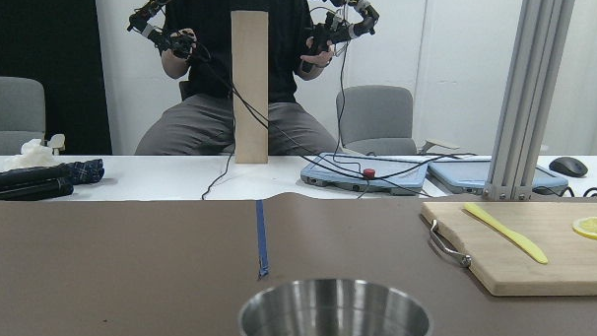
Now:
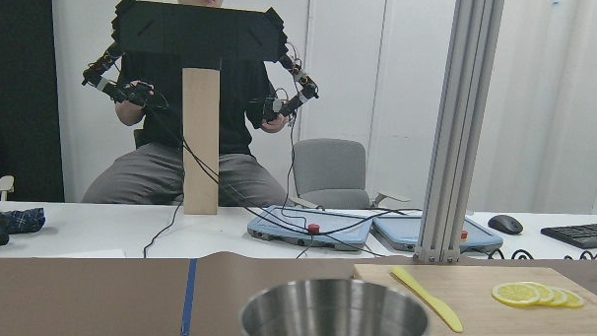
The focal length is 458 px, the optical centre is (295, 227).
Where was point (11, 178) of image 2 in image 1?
[62, 136]
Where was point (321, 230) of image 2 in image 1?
[377, 174]
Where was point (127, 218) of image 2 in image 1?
[181, 168]
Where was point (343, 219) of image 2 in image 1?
[397, 164]
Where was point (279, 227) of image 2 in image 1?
[333, 172]
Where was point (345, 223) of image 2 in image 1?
[400, 168]
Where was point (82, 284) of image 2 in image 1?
[156, 223]
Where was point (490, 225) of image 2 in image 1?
[551, 167]
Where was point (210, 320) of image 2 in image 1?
[286, 255]
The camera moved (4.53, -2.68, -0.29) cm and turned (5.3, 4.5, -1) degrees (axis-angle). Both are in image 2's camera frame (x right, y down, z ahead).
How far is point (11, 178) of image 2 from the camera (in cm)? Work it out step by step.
In image 1: (62, 136)
Lens distortion: small
Corrected for the turn = (62, 136) rotated by (-5.3, -4.5, 1) degrees = (20, 172)
Disparity in x = 20 − 11 = 9 px, too small to triangulate
Depth ≈ 206.8 cm
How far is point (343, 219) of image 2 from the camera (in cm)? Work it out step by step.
In image 1: (397, 164)
Lens distortion: small
Corrected for the turn = (397, 164) rotated by (-5.3, -4.5, 1) degrees = (360, 209)
Disparity in x = 360 − 343 = 17 px
Pixels from centre = 360 − 295 = 65 px
Depth = (focal length × move right − pixels from centre × move ahead) / disparity = (458 × 4.53 − 65 × (-0.29)) / 17 = (2074.74 − (-18.85)) / 17 = 2093.59 / 17 = 123.2 cm
